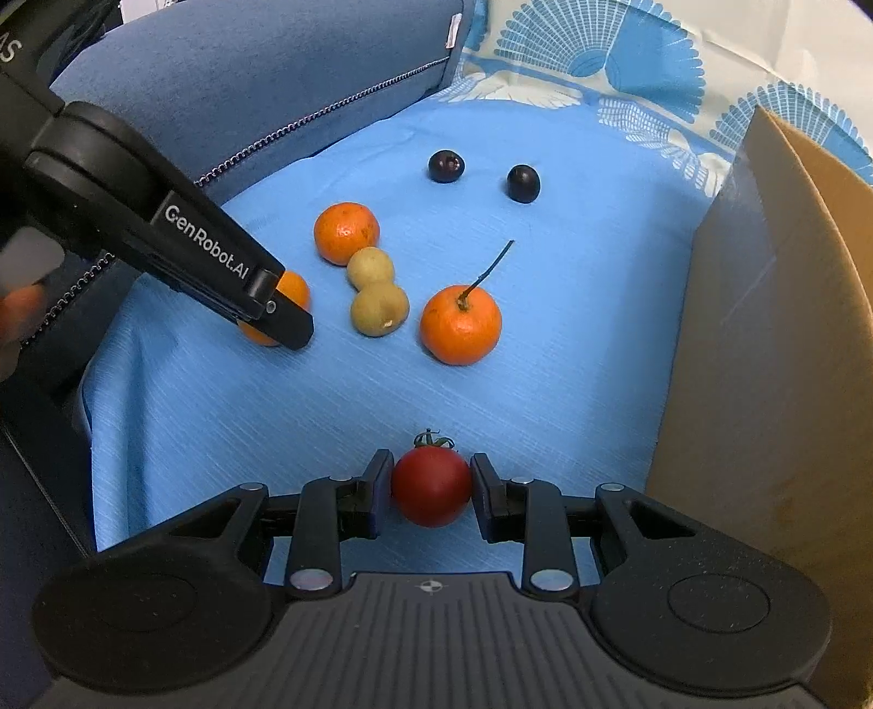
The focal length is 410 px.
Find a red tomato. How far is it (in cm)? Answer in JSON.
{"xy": [430, 486], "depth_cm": 13.2}
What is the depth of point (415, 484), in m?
0.13
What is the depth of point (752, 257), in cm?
14.5
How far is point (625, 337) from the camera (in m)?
0.22
